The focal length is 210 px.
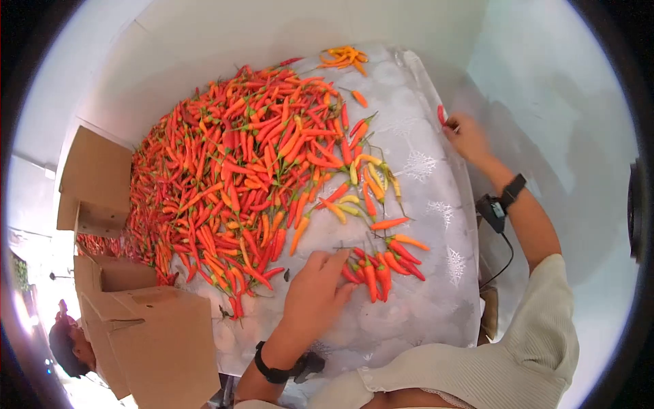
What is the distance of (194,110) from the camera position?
1.176 feet

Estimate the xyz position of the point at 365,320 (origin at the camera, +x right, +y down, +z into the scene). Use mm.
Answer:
(61, 173, 297)

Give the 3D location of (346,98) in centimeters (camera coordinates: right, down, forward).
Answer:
(3.9, -21.9, 36.7)

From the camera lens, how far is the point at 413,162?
0.318 metres

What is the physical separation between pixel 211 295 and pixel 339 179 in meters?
0.341

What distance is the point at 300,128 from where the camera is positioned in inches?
13.07

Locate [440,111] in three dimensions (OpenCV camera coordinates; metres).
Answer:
(0.230, -0.200, 0.343)

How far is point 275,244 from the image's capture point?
34.1cm

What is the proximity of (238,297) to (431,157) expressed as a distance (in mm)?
425

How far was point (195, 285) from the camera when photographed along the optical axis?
374 mm

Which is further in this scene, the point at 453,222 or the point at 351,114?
the point at 351,114

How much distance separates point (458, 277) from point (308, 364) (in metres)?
0.276

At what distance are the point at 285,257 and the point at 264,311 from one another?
11.1 centimetres

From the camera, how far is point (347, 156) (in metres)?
0.335

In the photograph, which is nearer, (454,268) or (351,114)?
(454,268)

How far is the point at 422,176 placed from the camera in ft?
1.015

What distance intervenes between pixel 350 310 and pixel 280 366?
5.49 inches

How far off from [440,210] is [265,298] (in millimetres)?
328

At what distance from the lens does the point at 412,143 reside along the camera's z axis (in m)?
0.323

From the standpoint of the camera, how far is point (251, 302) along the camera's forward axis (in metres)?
0.341

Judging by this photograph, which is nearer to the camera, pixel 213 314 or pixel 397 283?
pixel 397 283
